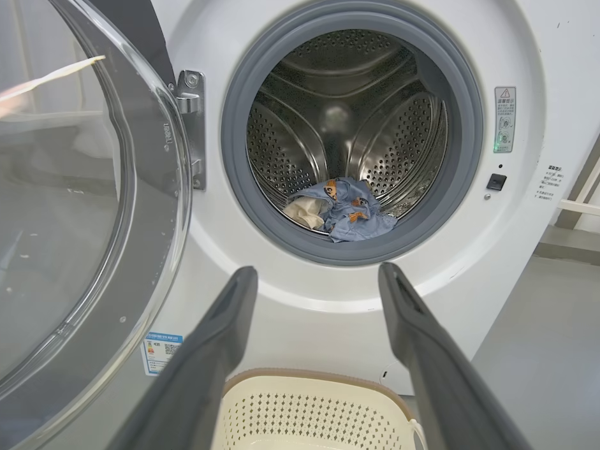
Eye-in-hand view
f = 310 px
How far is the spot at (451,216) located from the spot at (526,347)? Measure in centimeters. 55.4 centimetres.
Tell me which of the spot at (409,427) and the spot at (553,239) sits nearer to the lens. The spot at (409,427).
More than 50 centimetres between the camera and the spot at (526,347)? Yes.
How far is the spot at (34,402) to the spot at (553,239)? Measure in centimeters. 148.6 centimetres.
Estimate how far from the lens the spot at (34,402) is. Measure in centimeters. 17.6 centimetres.
